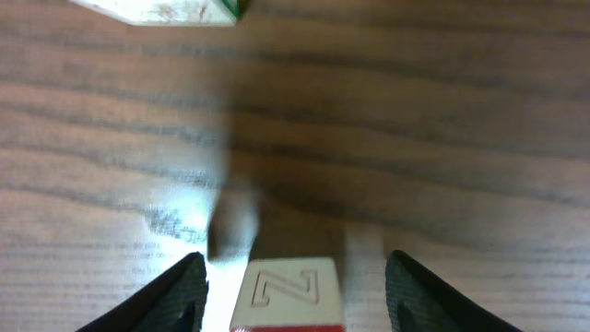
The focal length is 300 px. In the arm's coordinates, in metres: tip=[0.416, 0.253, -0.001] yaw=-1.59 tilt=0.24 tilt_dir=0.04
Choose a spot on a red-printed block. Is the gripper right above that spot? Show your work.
Red-printed block: at (289, 302)
Spot straight below the gripper: (291, 274)
Gap right in the image: about 0.000 m
Gap up in the image: about 0.000 m
Image right, in the arm's axes = (cos(yaw), sin(yaw)) = (cos(-1.59), sin(-1.59)) = (-0.019, -1.000)
Image up, in the arm's axes = (-sin(yaw), cos(yaw)) = (1.000, -0.019)
Move = gap right * image right + gap up * image up = 0.000 * (-0.019, -1.000) + 0.000 * (1.000, -0.019) = (0.000, 0.000) m
Goal = tip + move = (0.416, 0.253) + (0.000, 0.000) = (0.416, 0.253) m
Distance to move = sqrt(0.000^2 + 0.000^2) = 0.000 m
Lined up (within 0.02 m)? 0.000 < 0.02, so yes
